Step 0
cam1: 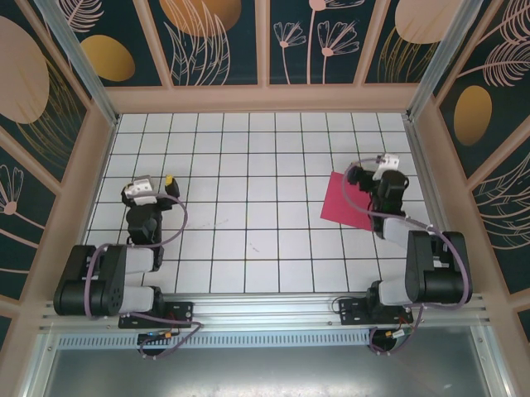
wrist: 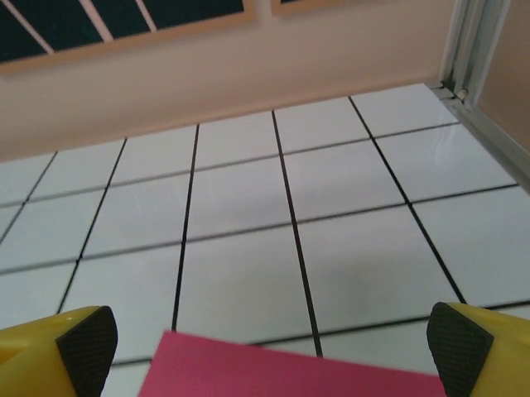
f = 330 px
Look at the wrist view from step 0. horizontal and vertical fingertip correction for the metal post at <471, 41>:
0.25 m to the right, 0.07 m up.
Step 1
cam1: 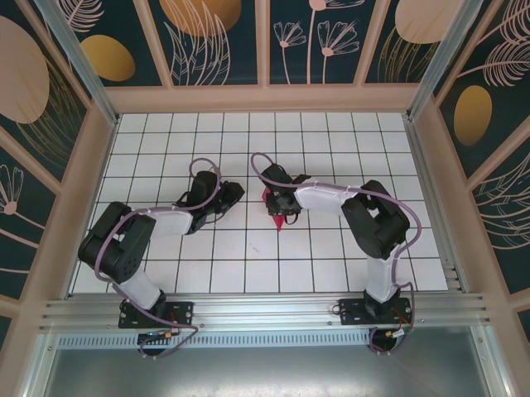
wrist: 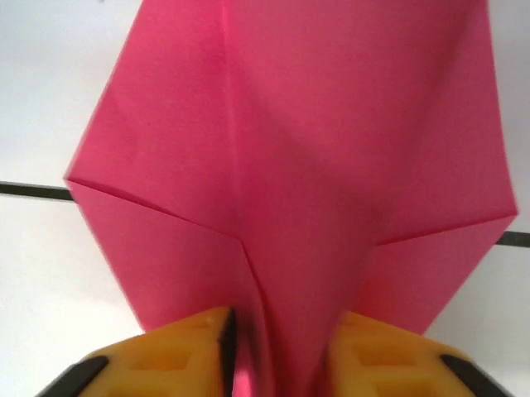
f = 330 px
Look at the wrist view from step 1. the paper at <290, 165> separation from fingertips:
0.05 m.
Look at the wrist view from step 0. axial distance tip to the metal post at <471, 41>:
0.37 m.
